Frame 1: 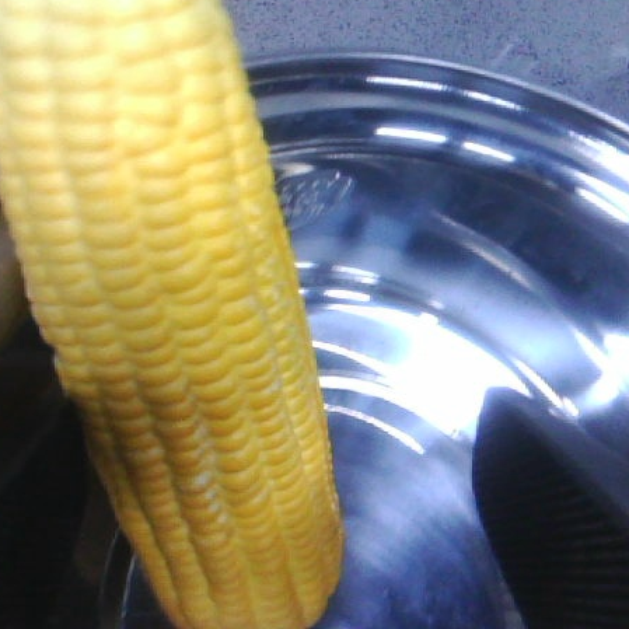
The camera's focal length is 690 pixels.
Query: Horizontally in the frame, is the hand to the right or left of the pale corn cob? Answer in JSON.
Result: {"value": "right"}
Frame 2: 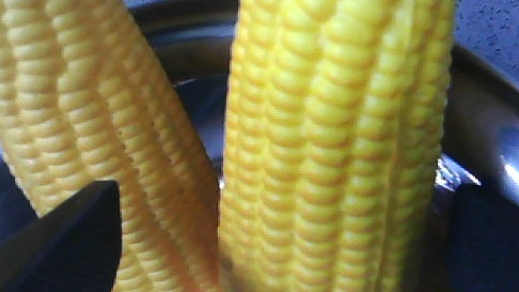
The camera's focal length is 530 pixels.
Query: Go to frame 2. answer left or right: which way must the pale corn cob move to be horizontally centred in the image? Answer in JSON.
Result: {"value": "left"}
